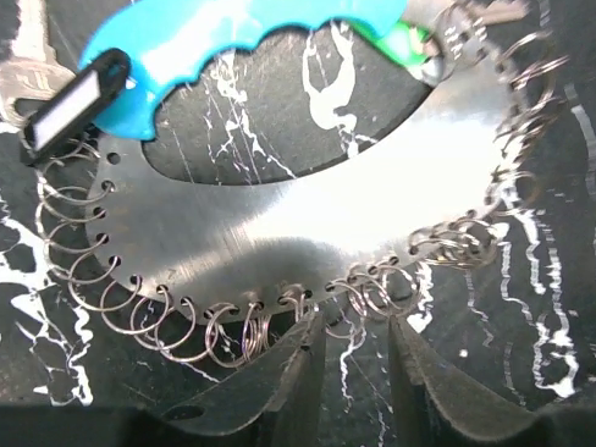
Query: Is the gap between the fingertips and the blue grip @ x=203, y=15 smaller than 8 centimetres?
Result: no
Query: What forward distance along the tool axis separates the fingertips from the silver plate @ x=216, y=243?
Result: around 4.0 centimetres
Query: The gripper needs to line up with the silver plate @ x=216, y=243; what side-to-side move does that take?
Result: left 5.2 centimetres
